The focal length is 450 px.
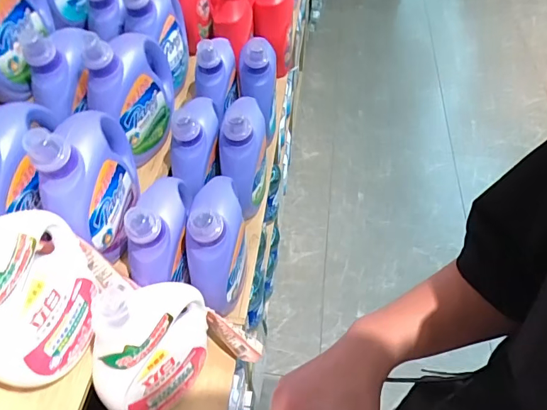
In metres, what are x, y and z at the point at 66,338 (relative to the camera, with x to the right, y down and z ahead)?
(-0.310, 0.200, 0.666)

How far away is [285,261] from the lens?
1.989 metres

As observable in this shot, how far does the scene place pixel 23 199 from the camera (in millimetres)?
762

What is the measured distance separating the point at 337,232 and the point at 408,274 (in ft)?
1.191

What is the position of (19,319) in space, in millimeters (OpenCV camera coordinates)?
(-328, 148, 576)

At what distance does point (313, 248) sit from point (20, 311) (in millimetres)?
1538

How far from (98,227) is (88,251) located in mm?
47

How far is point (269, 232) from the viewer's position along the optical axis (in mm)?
1500

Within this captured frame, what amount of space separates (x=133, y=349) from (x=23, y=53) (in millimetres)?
620

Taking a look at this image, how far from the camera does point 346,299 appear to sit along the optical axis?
1.799 m

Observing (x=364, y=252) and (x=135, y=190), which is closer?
(x=135, y=190)

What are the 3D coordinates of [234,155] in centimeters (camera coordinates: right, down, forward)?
(-8.1, -10.5, 93.7)

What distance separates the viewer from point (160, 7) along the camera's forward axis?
103.6 centimetres

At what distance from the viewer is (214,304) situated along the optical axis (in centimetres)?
83.8

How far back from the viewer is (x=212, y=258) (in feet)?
2.503

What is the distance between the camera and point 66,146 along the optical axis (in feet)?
2.186

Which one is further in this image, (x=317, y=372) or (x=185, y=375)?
(x=185, y=375)

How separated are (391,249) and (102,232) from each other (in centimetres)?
150.9

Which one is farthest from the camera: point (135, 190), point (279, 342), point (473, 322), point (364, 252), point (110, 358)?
point (364, 252)

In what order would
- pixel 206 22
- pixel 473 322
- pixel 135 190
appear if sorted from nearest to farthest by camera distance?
pixel 473 322
pixel 135 190
pixel 206 22

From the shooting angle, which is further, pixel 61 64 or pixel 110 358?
pixel 61 64

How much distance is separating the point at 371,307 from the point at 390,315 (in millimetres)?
1449

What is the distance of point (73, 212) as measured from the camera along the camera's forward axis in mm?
708
